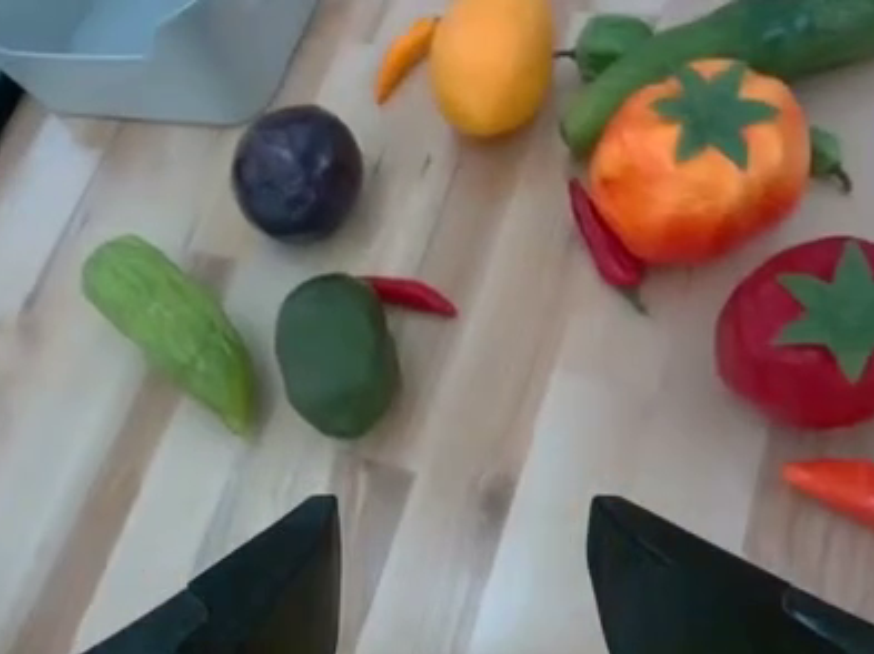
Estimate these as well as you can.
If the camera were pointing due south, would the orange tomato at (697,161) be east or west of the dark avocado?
West.
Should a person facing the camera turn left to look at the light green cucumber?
No.
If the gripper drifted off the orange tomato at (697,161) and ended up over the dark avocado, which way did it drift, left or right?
Left.
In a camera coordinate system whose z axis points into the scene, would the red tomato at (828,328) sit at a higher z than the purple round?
No.
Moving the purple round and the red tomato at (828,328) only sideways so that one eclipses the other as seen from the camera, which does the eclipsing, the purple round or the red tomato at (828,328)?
The red tomato.
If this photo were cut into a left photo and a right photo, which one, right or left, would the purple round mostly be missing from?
Right.
